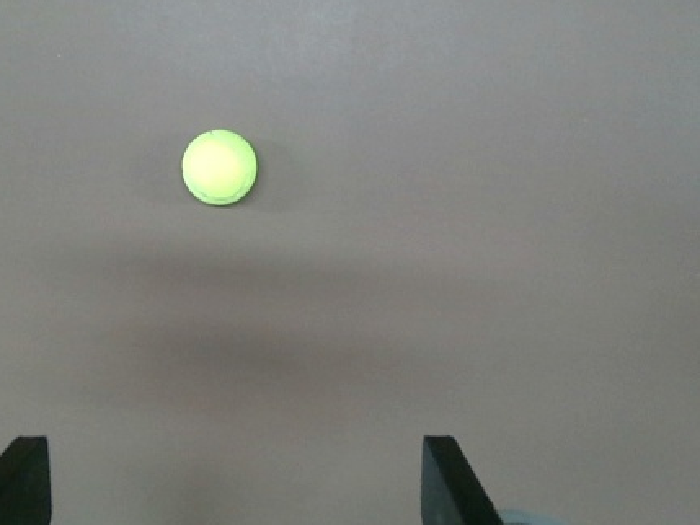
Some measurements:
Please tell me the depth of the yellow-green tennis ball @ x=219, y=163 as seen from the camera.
Roughly 551mm from the viewpoint.
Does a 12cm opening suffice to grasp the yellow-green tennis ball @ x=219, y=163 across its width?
yes
